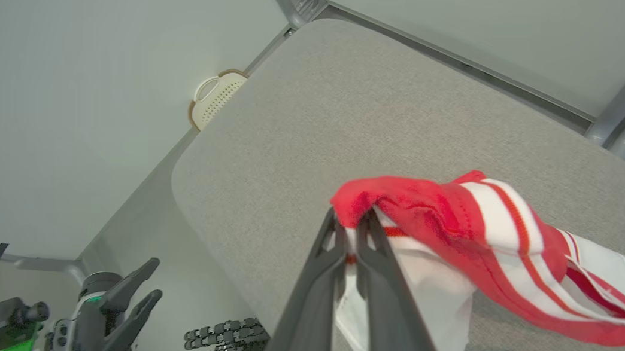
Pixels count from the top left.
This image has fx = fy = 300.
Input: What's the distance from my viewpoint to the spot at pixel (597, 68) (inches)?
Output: Its depth is about 18.2 in.
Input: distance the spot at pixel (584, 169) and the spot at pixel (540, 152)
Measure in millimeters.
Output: It's about 54 mm.
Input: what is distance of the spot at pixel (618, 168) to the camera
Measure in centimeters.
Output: I'd estimate 32.1 cm.
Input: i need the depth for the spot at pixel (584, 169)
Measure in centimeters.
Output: 33.4 cm or so.
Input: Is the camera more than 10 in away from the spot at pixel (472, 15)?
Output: Yes
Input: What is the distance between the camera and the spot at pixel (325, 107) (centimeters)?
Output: 47.2 cm.
